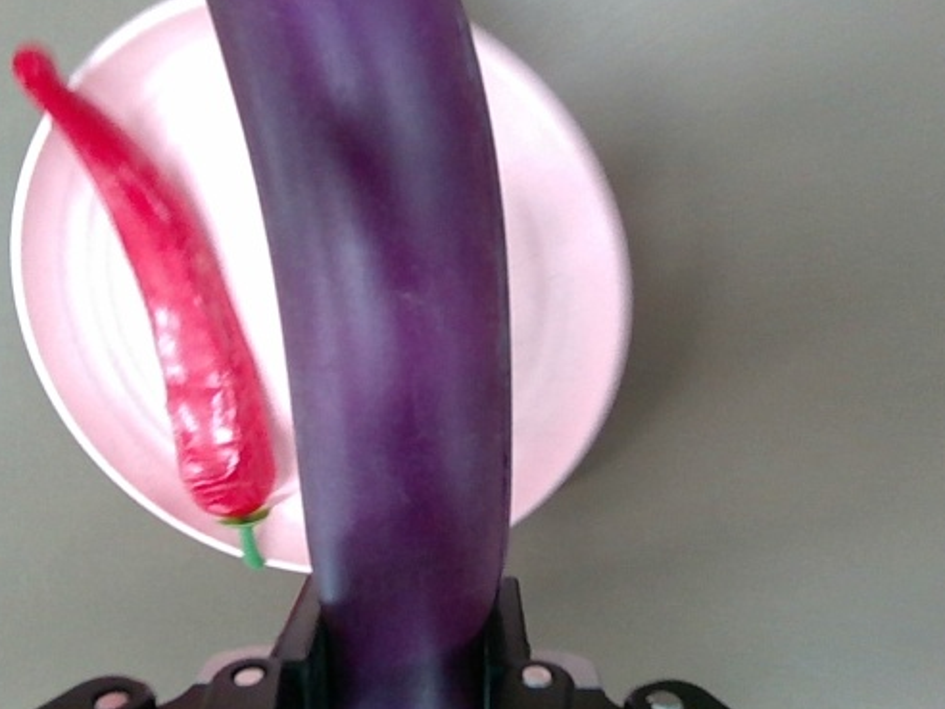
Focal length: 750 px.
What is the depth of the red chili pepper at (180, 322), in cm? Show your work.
Physical span ≈ 14.5 cm
Edge pixels: (87, 98), (260, 515)
Span in pixels = √((260 - 87)² + (515 - 98)²) = 451 px
Depth = focal length × physical span / span in pixels = 750 × 14.5 / 451 = 24.1 cm
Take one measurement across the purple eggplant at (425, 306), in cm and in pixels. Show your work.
Physical span ≈ 3.6 cm
Edge pixels: (285, 331), (506, 293)
Span in pixels = √((506 - 285)² + (331 - 293)²) = 224 px
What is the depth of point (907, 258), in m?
0.24
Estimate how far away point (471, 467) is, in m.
0.12
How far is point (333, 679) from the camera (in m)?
0.14
